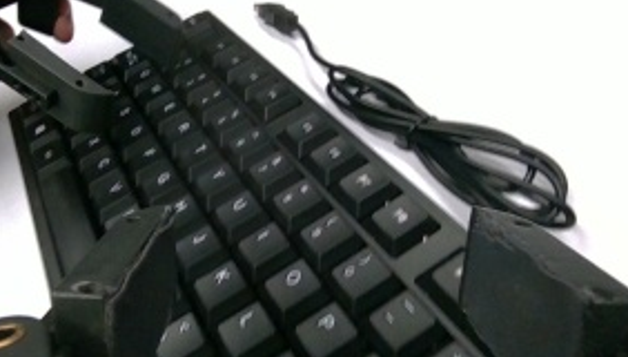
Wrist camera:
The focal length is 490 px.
front-most of the keys at column 295, row 199, point column 419, row 309	Point column 419, row 309
point column 517, row 177 camera depth	7.1 in
Distance (the keys at column 295, row 199, point column 192, row 177)	1.8 in
